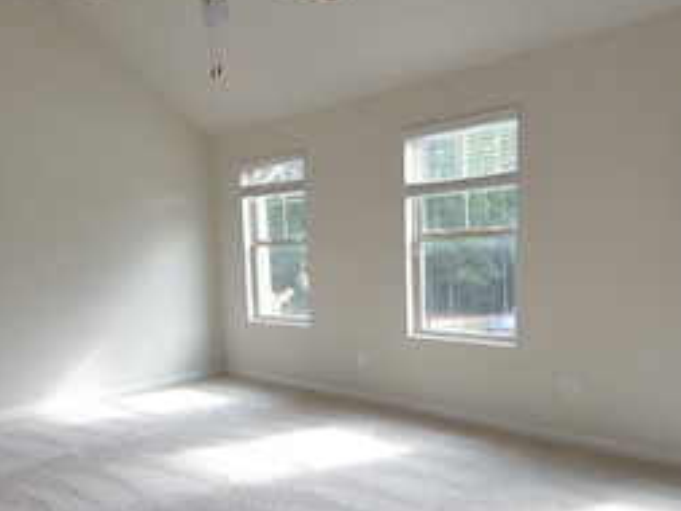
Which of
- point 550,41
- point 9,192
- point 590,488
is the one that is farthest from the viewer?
point 9,192

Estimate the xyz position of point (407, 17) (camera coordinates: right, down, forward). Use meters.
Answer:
(0.42, -1.46, 4.31)

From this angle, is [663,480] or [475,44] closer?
[663,480]

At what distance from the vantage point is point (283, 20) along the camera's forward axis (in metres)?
4.75

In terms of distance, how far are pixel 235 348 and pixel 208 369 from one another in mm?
362

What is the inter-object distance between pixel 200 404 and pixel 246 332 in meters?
1.16

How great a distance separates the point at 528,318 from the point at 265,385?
280cm

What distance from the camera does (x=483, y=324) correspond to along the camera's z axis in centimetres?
474

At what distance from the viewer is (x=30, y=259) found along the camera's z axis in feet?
17.6

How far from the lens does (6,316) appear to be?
17.1 ft

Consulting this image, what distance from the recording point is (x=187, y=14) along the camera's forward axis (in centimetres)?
502

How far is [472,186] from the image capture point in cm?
469

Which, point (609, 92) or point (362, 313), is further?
point (362, 313)

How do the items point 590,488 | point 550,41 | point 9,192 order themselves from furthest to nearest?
point 9,192
point 550,41
point 590,488

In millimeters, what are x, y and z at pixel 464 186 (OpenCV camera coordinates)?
(874, -454, 4738)

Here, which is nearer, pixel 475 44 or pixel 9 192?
pixel 475 44

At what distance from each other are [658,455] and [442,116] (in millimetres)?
2652

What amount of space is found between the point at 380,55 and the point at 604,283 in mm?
2178

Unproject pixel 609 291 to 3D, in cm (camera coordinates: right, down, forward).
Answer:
(164, 25, 400)

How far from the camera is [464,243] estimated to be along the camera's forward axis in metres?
4.82

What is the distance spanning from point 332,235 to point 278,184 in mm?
834

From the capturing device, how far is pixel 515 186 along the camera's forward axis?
176 inches

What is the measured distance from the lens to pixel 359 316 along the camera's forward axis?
5514 mm
